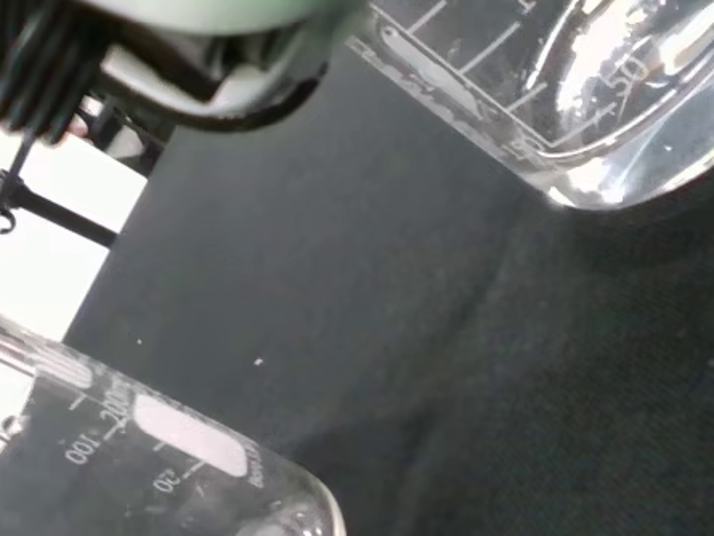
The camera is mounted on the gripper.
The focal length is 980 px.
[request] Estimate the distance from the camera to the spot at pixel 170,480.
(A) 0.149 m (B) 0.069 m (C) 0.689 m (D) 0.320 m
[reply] (A)
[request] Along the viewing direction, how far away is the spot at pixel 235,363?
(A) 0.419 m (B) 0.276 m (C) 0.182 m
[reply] (B)
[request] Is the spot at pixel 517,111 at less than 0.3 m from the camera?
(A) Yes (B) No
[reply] (A)
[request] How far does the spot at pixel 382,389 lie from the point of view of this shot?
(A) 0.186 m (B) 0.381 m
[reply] (A)
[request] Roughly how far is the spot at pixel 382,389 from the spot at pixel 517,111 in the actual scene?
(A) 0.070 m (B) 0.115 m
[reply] (A)
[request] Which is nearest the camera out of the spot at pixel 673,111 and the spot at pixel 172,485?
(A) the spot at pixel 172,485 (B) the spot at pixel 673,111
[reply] (B)
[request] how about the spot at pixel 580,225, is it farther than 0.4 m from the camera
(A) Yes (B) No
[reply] (B)
